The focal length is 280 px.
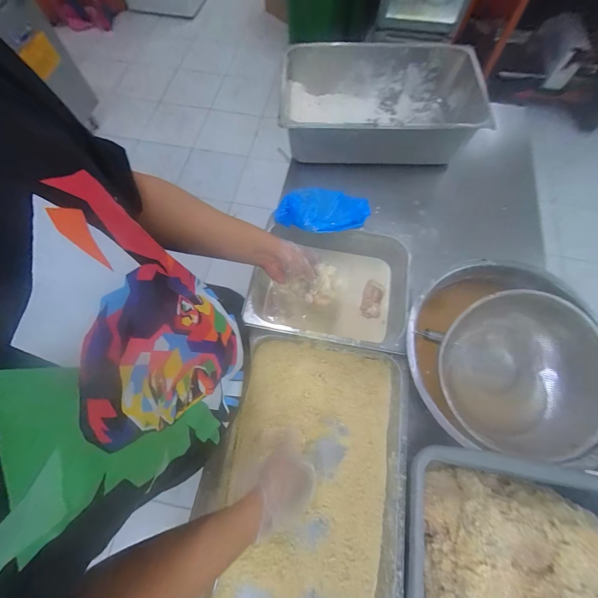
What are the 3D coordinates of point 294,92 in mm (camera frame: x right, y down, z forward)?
(-14, -632, 857)

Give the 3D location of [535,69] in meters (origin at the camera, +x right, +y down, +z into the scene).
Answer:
(1.516, -1.469, 1.789)

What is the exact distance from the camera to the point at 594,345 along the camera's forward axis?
0.47m

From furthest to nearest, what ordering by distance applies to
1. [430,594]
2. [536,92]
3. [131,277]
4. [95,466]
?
[536,92] → [430,594] → [131,277] → [95,466]

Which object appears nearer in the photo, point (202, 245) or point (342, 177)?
point (202, 245)

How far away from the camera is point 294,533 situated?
50.1cm

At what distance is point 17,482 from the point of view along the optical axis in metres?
0.15

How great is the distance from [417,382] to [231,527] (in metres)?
0.35

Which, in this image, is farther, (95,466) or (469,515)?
(469,515)

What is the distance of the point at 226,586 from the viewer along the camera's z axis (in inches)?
18.45

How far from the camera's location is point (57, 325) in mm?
171

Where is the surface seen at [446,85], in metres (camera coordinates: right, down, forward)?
(0.445, -0.645, 0.845)

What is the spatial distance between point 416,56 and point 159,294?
968 millimetres

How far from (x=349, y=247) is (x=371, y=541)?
56.7 cm

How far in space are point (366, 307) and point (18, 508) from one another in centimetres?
57.4

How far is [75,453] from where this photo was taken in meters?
0.17

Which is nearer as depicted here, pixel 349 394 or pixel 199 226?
pixel 199 226

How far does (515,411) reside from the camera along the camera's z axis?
1.729 feet

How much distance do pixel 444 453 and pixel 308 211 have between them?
483 mm

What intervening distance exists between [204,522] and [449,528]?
0.35 m

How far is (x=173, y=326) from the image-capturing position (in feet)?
0.89

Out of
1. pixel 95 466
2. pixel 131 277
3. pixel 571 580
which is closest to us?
pixel 95 466

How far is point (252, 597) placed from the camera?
1.537ft
